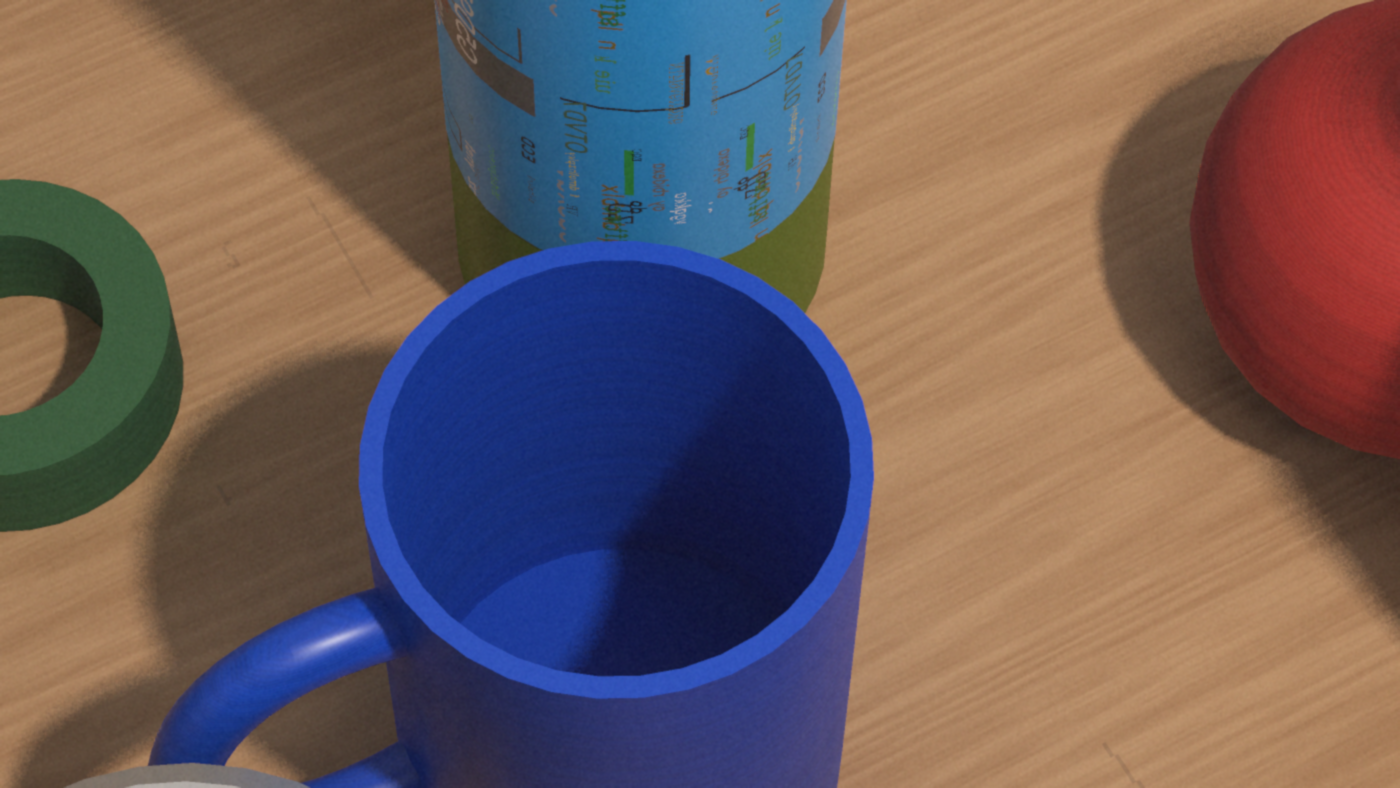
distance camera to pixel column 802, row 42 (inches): 20.4
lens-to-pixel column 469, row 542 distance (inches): 21.5
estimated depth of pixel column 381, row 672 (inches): 22.3
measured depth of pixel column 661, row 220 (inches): 21.3
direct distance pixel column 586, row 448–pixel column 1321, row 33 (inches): 5.0
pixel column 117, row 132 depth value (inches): 24.0
